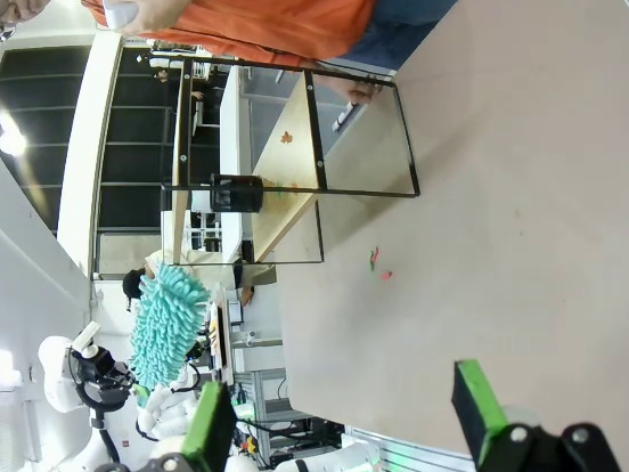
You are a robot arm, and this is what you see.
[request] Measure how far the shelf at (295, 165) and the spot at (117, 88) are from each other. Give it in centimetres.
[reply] 708.7 centimetres
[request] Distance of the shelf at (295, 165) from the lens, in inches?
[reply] 24.5 inches
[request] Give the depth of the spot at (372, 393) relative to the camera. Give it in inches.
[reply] 28.3 inches
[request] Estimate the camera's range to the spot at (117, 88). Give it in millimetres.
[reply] 6307 millimetres
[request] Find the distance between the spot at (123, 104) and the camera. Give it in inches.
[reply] 248.7 inches
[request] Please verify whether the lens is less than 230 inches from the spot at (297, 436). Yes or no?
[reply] yes
